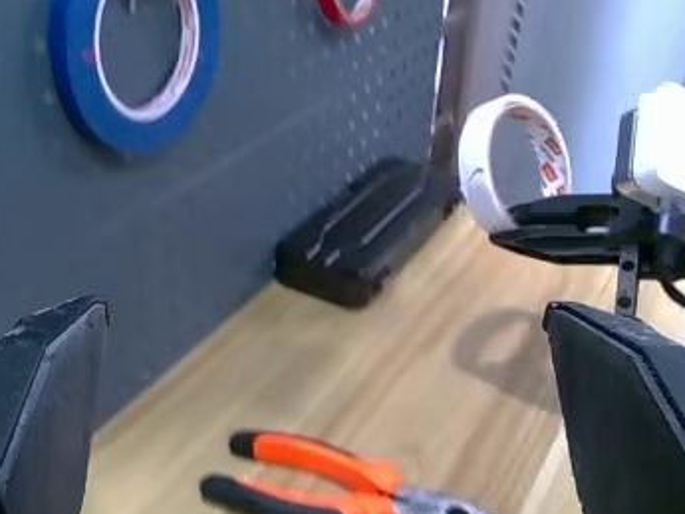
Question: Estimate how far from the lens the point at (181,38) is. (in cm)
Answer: 43.1 cm

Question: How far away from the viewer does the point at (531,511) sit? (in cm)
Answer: 43.1 cm

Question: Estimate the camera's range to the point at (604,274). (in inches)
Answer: 25.6 in

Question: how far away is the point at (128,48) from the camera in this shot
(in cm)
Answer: 39.7 cm

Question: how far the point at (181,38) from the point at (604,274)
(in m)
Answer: 0.395 m

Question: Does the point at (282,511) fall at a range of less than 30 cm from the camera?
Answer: no

